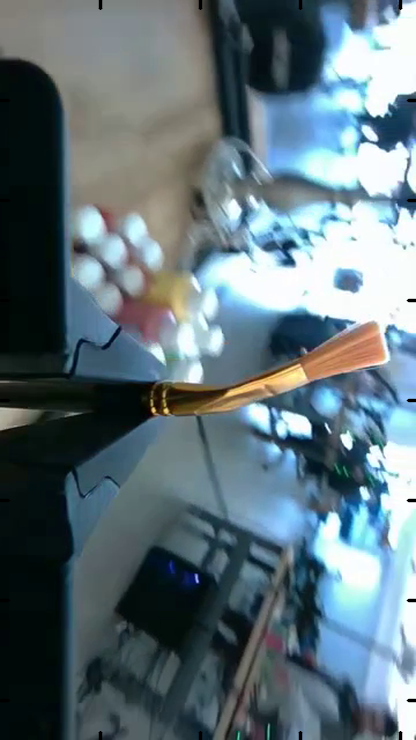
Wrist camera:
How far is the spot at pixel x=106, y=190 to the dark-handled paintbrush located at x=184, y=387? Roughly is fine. Approx. 0.4 meters.
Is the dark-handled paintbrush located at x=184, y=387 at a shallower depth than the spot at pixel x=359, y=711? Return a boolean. True
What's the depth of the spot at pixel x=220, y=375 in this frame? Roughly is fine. Approx. 2.9 meters.
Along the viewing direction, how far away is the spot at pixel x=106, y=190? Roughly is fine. Approx. 0.4 meters.
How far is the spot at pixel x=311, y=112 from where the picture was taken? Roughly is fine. Approx. 3.1 meters.
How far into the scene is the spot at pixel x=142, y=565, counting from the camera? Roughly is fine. Approx. 2.5 meters.
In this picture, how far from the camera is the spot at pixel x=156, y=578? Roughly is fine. Approx. 2.4 meters.
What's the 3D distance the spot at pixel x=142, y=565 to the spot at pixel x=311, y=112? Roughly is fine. Approx. 3.7 meters.
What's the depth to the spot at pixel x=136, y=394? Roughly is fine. Approx. 0.1 meters.
